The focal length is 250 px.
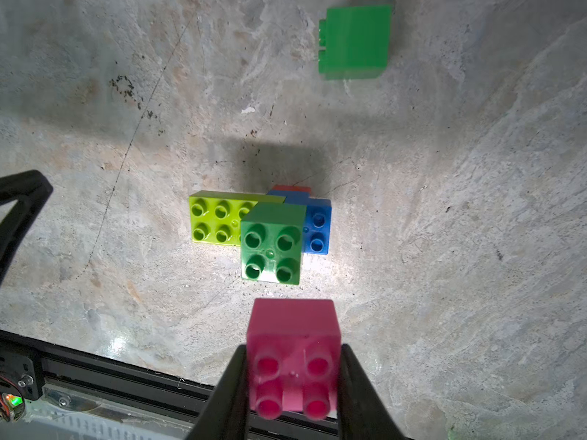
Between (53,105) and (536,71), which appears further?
(53,105)

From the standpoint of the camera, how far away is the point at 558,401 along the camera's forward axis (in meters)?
0.255

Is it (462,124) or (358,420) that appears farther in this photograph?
(462,124)

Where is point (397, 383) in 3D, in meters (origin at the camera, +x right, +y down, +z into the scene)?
(0.111, 0.162, 0.266)

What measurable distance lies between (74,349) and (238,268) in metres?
0.239

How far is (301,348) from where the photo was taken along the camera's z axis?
3.22 inches

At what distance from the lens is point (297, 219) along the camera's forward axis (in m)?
0.134

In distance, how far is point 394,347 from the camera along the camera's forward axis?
255 millimetres

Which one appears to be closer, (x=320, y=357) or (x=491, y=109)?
(x=320, y=357)

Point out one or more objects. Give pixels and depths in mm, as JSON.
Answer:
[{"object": "dark green brick", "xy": [271, 244], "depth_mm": 130}, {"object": "pink brick", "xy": [294, 334], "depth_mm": 81}, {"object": "lime brick", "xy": [215, 221], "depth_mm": 169}]

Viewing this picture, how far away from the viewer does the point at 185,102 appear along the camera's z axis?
20.3cm

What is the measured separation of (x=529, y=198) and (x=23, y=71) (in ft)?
1.437

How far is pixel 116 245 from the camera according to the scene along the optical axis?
248 mm

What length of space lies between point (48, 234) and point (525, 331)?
480 mm

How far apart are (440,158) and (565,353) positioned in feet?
0.717

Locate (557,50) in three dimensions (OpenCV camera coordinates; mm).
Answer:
(188, -113, 178)

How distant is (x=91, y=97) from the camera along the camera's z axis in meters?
0.208

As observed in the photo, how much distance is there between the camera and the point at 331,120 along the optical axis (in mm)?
201
